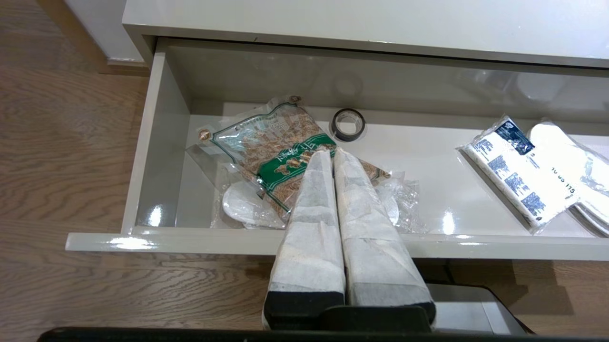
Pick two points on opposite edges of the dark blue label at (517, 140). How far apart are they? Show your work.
Actual span ≈ 7.0 cm
Endpoints: (502, 125), (529, 151)
Span in the image = √((529 − 502)² + (151 − 125)²) = 37 px
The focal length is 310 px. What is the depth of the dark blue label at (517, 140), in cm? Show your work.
Depth = focal length × actual span ÷ span in the image = 310 × 7.0 ÷ 37 = 58.6 cm
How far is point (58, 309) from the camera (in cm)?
84.8
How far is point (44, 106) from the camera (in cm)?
102.0
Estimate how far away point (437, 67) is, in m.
0.490
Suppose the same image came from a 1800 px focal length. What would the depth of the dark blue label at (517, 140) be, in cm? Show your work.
Depth = focal length × actual span ÷ span in the image = 1800 × 7.0 ÷ 37 = 340.5 cm
